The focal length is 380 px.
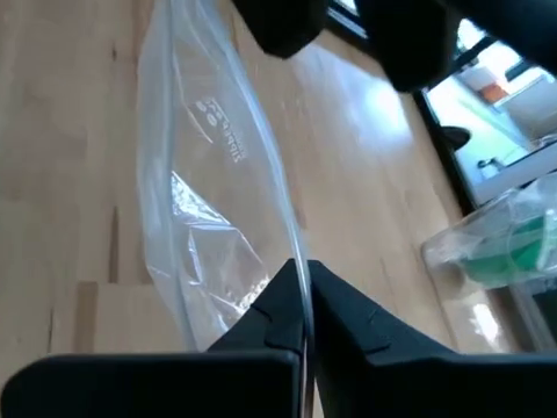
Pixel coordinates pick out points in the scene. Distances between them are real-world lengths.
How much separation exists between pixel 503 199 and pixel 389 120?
20.3cm

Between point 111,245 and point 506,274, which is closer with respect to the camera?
point 111,245

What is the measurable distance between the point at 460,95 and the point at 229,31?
156.31 inches

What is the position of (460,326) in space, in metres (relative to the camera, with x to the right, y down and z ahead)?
(0.187, 0.121, 0.389)

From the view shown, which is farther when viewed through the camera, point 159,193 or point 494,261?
point 494,261

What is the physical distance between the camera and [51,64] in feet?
0.778

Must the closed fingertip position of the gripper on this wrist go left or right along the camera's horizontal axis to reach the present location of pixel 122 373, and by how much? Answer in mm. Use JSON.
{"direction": "left", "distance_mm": 23}

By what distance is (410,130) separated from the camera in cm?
55.8

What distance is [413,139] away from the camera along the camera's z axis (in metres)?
0.548

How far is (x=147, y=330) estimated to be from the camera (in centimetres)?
19.6

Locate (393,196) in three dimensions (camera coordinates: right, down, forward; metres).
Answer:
(0.131, -0.014, 0.431)

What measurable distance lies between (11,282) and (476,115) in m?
4.258

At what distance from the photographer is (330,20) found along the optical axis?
540 millimetres

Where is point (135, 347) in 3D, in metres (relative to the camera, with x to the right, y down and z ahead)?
(-0.073, 0.071, 0.188)

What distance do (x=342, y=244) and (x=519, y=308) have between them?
315mm

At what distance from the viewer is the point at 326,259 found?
0.311 metres

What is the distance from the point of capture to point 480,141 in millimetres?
3527

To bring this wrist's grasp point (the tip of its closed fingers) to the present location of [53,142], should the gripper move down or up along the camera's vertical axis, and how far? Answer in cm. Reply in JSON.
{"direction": "up", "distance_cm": 5.8}

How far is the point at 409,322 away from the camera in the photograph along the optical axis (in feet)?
1.113

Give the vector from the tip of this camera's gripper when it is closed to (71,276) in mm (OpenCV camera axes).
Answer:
(-112, 15, 76)

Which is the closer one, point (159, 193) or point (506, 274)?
point (159, 193)

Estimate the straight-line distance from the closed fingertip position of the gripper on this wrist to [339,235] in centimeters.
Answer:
23.2

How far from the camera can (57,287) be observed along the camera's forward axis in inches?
7.06

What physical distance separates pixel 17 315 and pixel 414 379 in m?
0.183

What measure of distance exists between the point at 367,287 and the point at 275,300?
10.40 inches

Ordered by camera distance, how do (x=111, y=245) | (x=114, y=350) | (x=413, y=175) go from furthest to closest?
1. (x=413, y=175)
2. (x=111, y=245)
3. (x=114, y=350)

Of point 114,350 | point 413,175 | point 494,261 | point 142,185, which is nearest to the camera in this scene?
point 114,350
